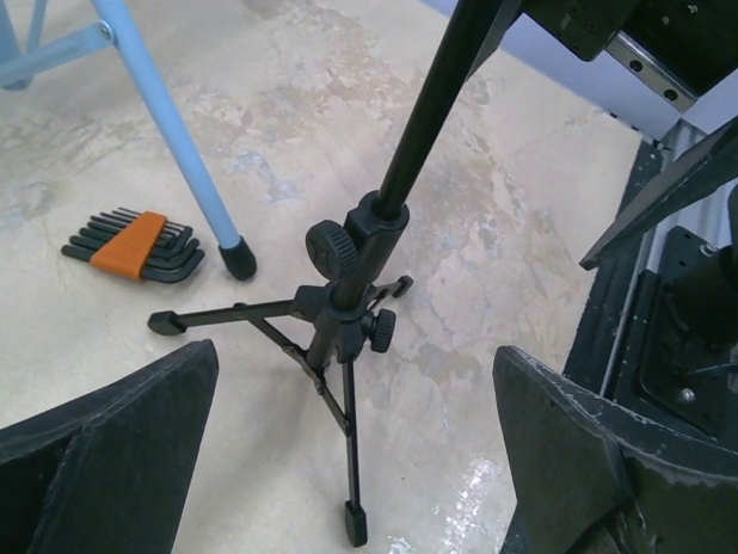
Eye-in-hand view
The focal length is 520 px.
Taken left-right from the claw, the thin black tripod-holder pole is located 0.003 m left.
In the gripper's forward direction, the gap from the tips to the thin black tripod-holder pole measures 0.044 m.
